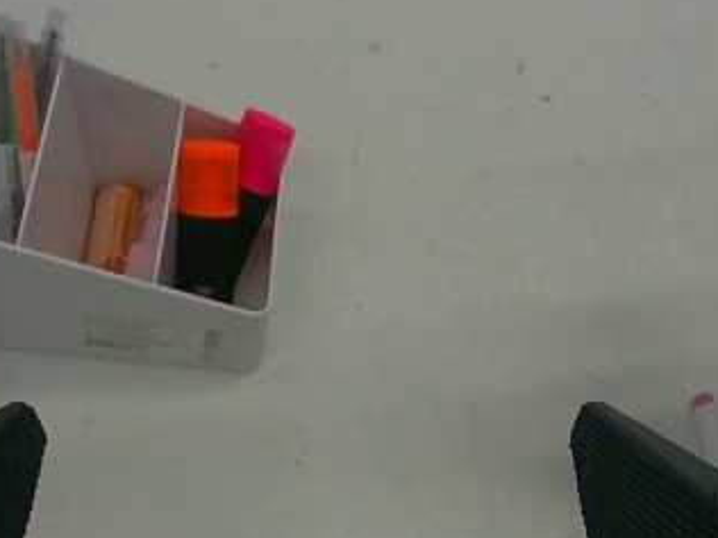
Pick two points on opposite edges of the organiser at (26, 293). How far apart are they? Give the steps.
True size ≈ 13.4 cm
Edge pixels: (36, 350), (135, 85)
Apparent size = sqrt((135 - 36)^2 + (350 - 85)^2) = 283 px
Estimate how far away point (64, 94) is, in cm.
37.8
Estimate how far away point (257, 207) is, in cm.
41.2
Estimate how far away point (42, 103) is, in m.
0.374
